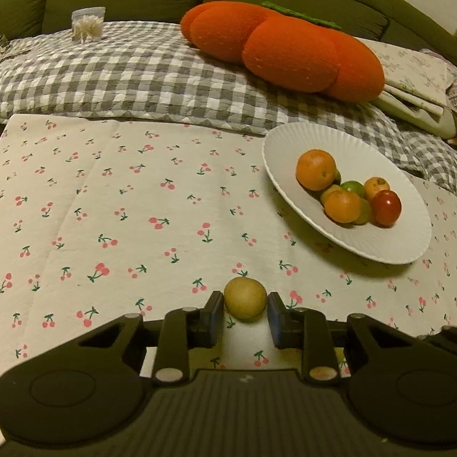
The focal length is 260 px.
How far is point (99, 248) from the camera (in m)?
0.18
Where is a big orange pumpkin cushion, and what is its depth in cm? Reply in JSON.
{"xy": [284, 52], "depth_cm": 26.2}
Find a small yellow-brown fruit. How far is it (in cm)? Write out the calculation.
Pixel: (245, 298)
Endpoints: (235, 318), (254, 279)
Size in the image = √((254 − 235)² + (318 − 279)²) = 43 px
Actual size ≈ 2.7 cm
Distance = focal length × actual size / size in the image = 260 × 2.7 / 43 = 16.3 cm
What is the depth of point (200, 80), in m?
0.29
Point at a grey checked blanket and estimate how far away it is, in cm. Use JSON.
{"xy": [126, 77], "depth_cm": 27.1}
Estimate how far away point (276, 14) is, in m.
0.28
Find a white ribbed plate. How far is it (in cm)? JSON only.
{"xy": [404, 242], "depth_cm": 23.3}
